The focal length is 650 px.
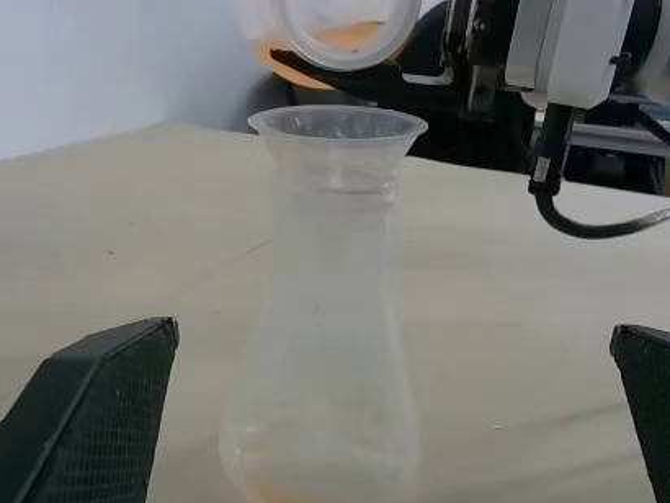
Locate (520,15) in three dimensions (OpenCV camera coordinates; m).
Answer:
(0.060, -0.076, 0.211)

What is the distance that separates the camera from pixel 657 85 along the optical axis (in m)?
0.256

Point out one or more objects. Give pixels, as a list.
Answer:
- clear bottle [319,382]
- clear funnel [339,128]

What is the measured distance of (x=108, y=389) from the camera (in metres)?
0.074

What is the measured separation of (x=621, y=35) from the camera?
0.699ft

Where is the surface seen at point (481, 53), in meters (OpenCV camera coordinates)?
(0.050, -0.068, 0.224)

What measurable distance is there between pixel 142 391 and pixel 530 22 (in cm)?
17.9

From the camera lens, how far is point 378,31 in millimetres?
224

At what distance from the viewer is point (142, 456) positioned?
0.084 m

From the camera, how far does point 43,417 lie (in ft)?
0.216

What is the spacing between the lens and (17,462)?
60mm

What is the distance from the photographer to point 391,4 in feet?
0.724
